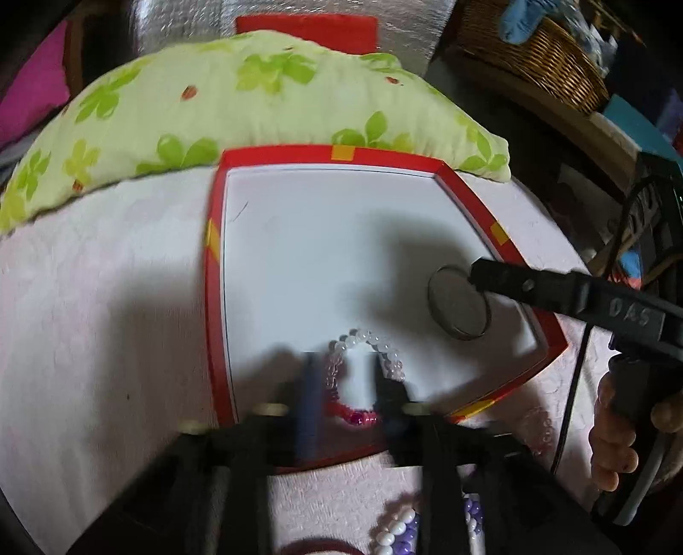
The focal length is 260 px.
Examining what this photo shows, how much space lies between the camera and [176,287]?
0.16m

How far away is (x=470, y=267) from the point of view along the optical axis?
222mm

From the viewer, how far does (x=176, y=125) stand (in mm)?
190

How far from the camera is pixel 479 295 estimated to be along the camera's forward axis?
20.2cm

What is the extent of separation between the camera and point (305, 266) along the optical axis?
18.1 centimetres

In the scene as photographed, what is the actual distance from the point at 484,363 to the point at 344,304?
0.371ft

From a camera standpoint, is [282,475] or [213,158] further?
[213,158]

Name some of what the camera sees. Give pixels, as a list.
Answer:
- beaded bracelet (363, 366)

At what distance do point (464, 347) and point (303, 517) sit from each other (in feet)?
0.50

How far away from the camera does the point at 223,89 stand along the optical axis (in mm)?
197

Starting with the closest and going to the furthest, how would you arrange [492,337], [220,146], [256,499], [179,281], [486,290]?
[256,499] → [486,290] → [179,281] → [492,337] → [220,146]

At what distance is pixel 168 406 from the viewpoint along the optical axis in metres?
0.12

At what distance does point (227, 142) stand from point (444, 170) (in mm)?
261

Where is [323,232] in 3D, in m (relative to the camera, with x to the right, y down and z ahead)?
(-0.014, -0.048, 0.203)

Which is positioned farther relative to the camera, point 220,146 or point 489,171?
point 489,171

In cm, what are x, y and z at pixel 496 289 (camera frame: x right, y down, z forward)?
(8.5, -0.2, 12.5)

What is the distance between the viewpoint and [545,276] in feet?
0.31

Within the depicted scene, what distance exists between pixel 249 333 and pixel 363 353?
0.07 metres
